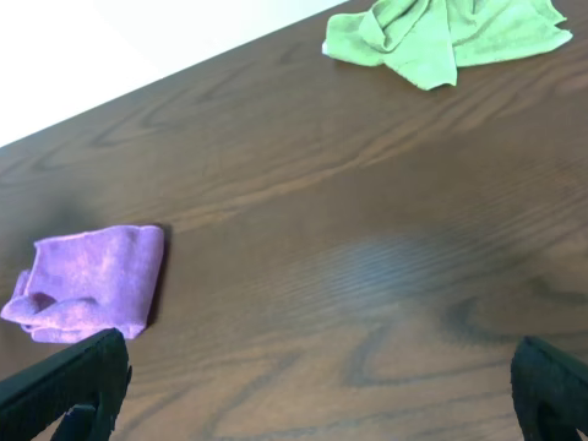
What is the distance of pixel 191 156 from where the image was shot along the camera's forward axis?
1.826 ft

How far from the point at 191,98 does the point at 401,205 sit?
0.396 m

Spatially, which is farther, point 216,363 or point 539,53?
point 539,53

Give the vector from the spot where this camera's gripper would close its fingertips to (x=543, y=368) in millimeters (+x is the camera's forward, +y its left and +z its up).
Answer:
(-16, -46, 4)

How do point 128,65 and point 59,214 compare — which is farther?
point 128,65

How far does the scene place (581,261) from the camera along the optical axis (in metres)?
0.314

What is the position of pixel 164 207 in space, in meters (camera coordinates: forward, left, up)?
(0.517, 0.164, 0.017)

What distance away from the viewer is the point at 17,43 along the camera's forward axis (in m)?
0.646

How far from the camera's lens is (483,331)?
31.3 centimetres

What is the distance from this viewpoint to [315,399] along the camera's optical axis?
0.331 meters

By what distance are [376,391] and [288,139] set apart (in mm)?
317

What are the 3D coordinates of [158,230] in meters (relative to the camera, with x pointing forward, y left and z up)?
(0.467, 0.155, -0.012)

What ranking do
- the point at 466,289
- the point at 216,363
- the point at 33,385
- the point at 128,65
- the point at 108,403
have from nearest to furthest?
1. the point at 33,385
2. the point at 108,403
3. the point at 466,289
4. the point at 216,363
5. the point at 128,65

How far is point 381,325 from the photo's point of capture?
34.4 centimetres

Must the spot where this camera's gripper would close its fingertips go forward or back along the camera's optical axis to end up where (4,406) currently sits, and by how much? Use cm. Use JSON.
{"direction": "back", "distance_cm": 3.2}

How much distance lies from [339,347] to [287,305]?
2.64 inches

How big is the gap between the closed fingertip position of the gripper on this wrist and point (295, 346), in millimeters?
278

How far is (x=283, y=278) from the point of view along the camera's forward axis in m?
0.402

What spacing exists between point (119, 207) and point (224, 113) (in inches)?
7.74

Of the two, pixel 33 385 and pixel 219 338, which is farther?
pixel 219 338

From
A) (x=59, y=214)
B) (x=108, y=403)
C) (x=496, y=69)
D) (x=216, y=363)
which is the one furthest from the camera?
(x=59, y=214)

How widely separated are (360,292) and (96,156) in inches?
19.14

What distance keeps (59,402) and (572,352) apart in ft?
1.094

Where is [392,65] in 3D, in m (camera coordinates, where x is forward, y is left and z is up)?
(0.496, -0.126, 0.197)

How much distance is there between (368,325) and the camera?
0.349 m

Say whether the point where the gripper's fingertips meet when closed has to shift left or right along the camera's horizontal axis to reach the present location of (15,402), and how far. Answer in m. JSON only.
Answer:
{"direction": "left", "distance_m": 0.049}

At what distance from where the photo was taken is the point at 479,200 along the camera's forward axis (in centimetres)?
37.5
